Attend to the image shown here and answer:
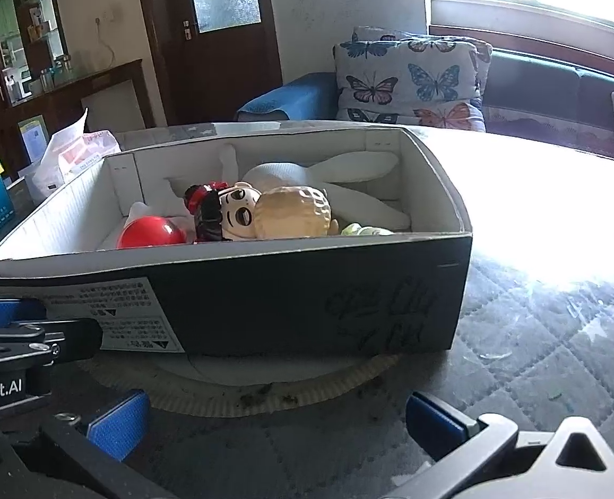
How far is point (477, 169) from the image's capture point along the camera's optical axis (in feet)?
1.32

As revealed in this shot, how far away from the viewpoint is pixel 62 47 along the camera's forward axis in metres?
2.29

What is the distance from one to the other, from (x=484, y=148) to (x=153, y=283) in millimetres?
444

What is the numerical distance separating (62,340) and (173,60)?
2621mm

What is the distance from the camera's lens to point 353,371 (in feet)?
0.64

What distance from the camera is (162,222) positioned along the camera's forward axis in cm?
24.5

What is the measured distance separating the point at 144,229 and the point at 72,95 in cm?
216.4

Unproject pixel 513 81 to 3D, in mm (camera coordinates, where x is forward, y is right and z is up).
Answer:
(1474, 921, 770)

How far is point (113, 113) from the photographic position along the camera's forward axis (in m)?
2.49

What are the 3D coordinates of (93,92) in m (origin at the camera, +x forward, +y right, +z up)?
(1.950, -1.224, 0.968)

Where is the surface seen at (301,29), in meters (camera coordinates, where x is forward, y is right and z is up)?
(1.829, -0.008, 1.147)

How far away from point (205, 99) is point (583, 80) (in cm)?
220.2

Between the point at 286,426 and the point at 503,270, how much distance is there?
7.20 inches

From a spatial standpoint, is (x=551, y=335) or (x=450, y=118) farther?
(x=450, y=118)

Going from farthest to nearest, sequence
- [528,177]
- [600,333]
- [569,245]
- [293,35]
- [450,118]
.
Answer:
[293,35]
[450,118]
[528,177]
[569,245]
[600,333]

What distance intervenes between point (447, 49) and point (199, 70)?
5.301ft

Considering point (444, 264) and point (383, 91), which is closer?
point (444, 264)

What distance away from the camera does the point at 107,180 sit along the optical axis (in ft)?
1.11

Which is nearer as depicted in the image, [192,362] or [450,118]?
[192,362]

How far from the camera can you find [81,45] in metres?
2.25

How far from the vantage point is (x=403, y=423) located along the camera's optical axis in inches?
6.53

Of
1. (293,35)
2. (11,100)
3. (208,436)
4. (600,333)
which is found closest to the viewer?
(208,436)

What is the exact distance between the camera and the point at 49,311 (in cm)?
18.5
